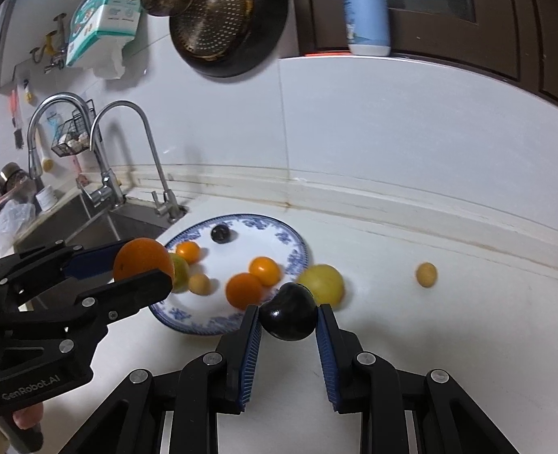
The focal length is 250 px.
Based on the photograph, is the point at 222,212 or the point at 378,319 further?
the point at 222,212

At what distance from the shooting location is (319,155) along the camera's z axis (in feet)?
1.213

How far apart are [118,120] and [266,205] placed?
1.682 ft

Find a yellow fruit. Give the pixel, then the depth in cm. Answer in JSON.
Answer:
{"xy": [323, 284], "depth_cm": 22.9}

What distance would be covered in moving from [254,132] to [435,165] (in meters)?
0.286

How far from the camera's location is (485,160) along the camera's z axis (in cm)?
24.2

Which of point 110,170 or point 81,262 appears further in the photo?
point 110,170

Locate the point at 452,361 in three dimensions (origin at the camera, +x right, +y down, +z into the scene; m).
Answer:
(0.168, 0.127, 0.172)

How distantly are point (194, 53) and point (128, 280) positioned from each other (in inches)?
14.55

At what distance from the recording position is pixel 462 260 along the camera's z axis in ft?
0.906

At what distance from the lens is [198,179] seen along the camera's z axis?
50.5 centimetres

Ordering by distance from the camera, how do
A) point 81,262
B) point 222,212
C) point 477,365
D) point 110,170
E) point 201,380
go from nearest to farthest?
point 201,380 < point 81,262 < point 477,365 < point 222,212 < point 110,170

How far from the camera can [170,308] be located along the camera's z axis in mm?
259

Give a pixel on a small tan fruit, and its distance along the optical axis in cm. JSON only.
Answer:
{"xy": [426, 274], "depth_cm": 24.6}

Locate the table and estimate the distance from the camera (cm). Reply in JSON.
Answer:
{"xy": [447, 330], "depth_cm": 20.1}

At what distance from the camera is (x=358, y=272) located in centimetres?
28.8

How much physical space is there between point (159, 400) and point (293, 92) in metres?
0.373

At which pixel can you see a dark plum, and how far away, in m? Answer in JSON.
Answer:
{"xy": [289, 318], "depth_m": 0.104}

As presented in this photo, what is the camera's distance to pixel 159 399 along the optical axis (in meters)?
0.058

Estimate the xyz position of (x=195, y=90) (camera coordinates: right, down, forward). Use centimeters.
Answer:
(-15.6, -25.5, 39.6)

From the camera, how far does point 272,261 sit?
281 millimetres
